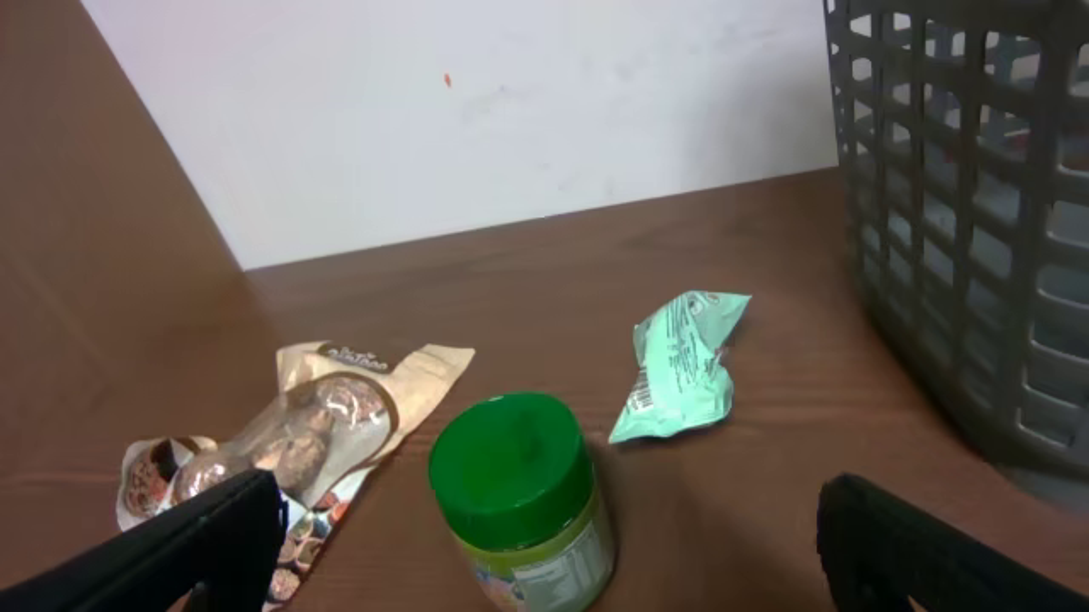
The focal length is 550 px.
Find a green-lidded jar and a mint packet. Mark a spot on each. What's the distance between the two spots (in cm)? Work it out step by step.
Green-lidded jar: at (513, 466), depth ~ 22.1 cm
Mint packet: at (683, 391), depth ~ 29.3 cm
Difference in the image plane ~ 8.8 cm
Depth difference = 29.3 - 22.1 = 7.2 cm
Distance = sqrt(difference in the image plane**2 + depth difference**2) = sqrt(8.8**2 + 7.2**2) = 11.4 cm
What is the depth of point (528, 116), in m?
0.579
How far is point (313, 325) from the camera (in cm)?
55.3
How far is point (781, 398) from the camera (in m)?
0.324
